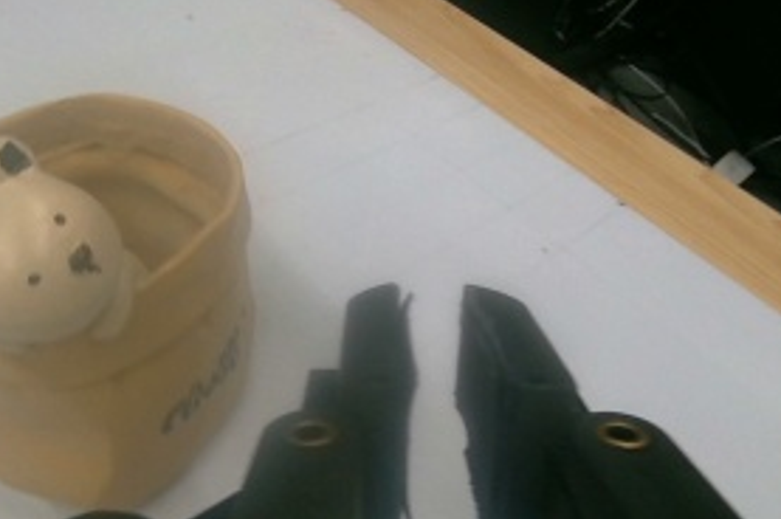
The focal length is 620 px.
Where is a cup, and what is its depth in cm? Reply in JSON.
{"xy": [69, 365], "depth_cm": 11.8}
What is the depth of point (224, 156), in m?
0.152
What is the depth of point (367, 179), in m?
0.269
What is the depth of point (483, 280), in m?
0.241
